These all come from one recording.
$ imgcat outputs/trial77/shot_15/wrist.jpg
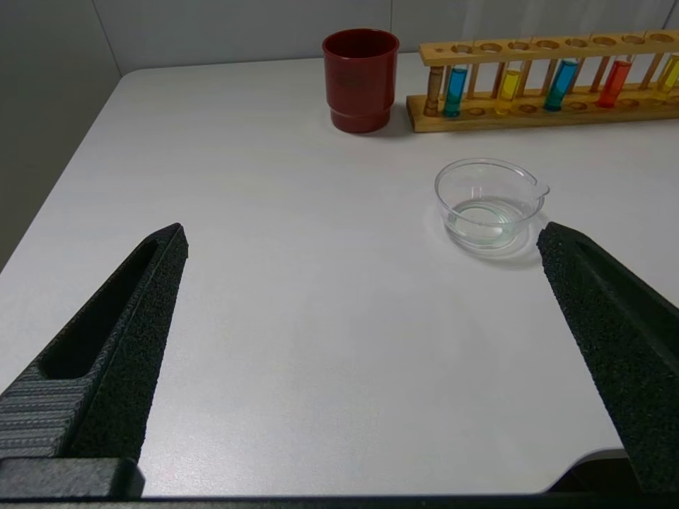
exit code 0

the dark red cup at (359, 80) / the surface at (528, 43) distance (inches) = 6.9
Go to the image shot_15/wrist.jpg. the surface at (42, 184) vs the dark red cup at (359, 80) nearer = dark red cup at (359, 80)
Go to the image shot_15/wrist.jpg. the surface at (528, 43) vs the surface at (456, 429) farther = surface at (528, 43)
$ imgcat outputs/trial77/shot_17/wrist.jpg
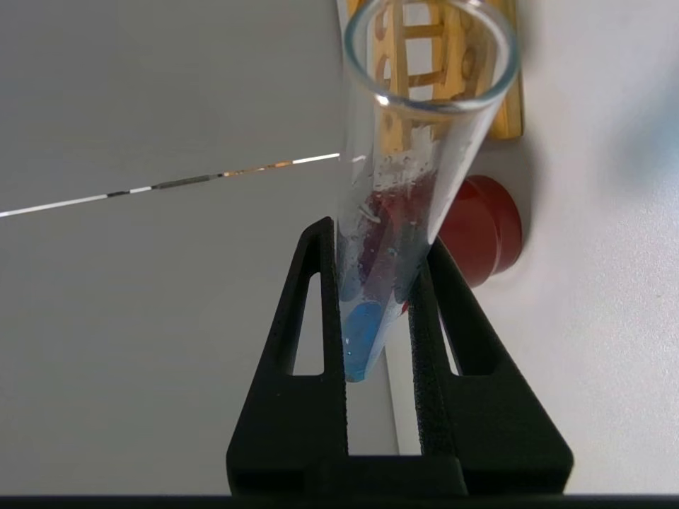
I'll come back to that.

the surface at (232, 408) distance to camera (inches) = 18.6
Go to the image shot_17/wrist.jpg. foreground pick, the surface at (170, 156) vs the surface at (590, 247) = surface at (590, 247)
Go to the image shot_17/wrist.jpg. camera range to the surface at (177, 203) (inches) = 16.4
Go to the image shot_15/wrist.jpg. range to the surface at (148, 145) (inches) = 20.4
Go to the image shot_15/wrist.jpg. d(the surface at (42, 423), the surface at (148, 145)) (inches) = 20.0
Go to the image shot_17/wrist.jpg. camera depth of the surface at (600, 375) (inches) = 10.7
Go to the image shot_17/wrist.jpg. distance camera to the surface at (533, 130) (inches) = 10.6
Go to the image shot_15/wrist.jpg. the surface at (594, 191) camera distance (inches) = 17.0
